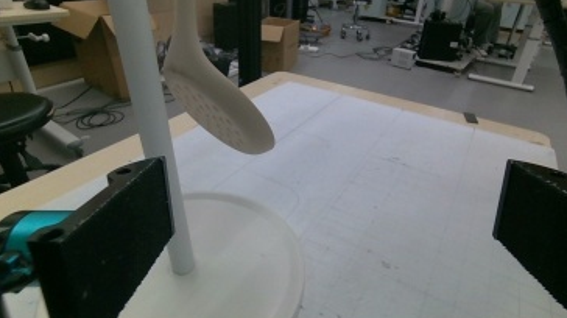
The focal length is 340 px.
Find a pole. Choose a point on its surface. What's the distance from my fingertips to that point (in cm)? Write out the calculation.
Where the fingertips would meet: at (327, 174), depth ≈ 11.4 cm
Pole: at (144, 106), depth ≈ 20.3 cm
Ahead = object depth - fingertip depth = 20.3 - 11.4 = 8.9 cm
Right of the fingertips ≈ -10.3 cm
Down from the fingertips ≈ -3.5 cm
Straight-line distance = sqrt(ahead^2 + right^2 + down^2) = sqrt(8.9^2 + (-10.3)^2 + (-3.5)^2) = 14.1 cm
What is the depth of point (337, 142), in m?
0.52
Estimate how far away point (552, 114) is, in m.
2.35
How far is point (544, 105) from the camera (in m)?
2.50
